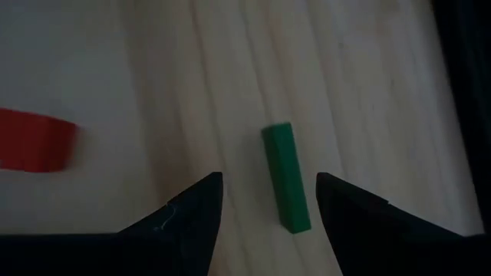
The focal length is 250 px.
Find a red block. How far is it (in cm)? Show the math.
Pixel: (34, 149)
Edge pixels: (34, 171), (40, 114)
Size in pixels = √((40 − 34)² + (171 − 114)²) = 57 px
Real size ≈ 3.0 cm
Distance = focal length × real size / size in pixels = 250 × 3.0 / 57 = 13.2 cm
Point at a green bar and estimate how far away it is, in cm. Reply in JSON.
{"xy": [285, 178], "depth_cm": 16.3}
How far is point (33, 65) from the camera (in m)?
0.153
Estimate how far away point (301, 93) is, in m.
0.194
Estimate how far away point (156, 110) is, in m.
0.168
